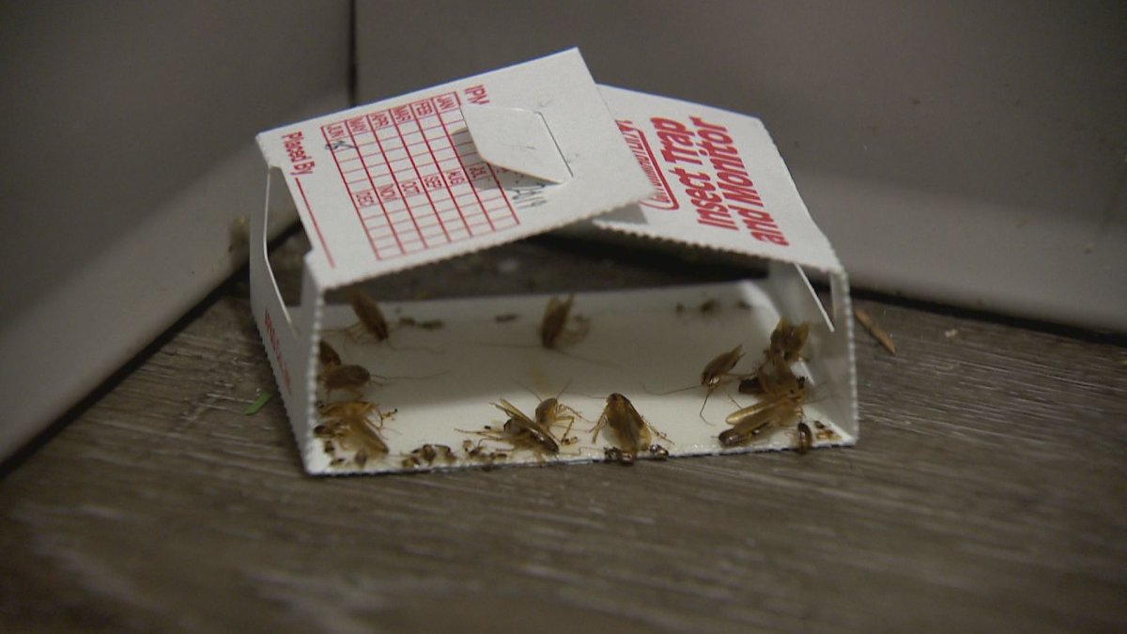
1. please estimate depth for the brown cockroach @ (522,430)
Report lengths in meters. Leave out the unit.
0.30
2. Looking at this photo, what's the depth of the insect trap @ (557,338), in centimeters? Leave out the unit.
33
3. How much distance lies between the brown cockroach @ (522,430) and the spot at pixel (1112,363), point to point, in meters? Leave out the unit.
0.13
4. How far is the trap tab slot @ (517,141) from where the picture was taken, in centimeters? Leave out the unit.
30
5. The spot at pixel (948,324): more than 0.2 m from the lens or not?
yes
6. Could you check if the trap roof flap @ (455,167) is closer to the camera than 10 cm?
no
